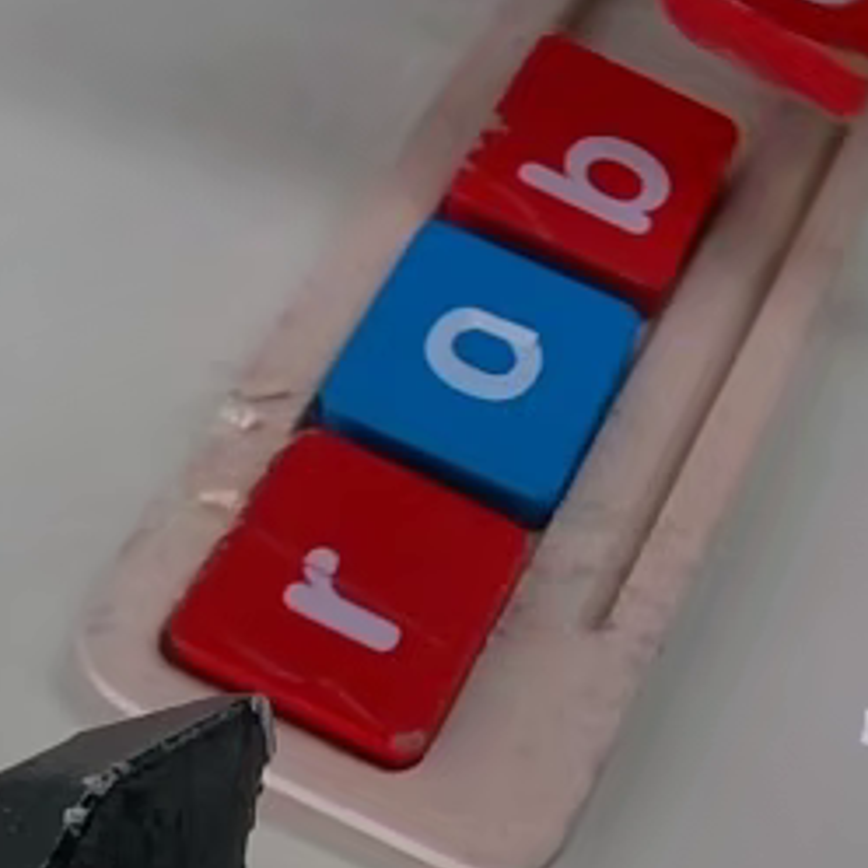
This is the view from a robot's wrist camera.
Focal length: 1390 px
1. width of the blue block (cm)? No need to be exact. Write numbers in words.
three centimetres
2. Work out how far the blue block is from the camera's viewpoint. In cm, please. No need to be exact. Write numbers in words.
seventeen centimetres
